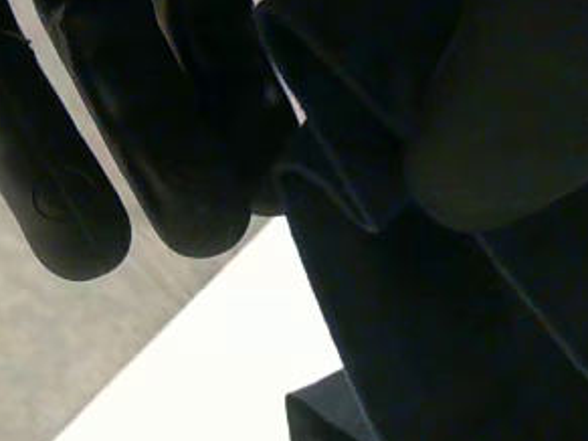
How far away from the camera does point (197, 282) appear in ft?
2.893

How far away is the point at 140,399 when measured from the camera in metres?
0.747

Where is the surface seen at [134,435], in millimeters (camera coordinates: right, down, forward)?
(-141, 191, 691)

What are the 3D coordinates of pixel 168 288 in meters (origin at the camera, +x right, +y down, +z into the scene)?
(-0.137, 0.075, 0.867)

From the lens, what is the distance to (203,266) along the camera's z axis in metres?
0.883

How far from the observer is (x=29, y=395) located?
0.802m

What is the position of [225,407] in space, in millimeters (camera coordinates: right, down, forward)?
(-54, 149, 622)

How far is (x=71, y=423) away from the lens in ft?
2.675

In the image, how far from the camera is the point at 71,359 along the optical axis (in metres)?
0.821

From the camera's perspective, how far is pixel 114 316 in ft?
2.757

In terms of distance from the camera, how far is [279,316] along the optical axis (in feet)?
2.265

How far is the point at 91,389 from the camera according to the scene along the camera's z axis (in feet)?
2.727
